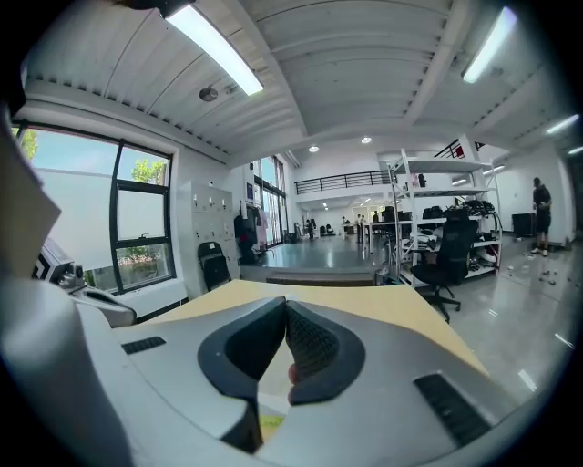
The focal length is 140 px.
the depth at pixel <324, 201>? Use meters.
4.75
Pixel <248, 119> and pixel <275, 195>: how much farther off is the second one? Use meters.
2.95
How far is pixel <212, 156> from me, looking through this camera? Use meters.
2.30
Estimate depth: pixel <403, 254>. Use meters.
1.81
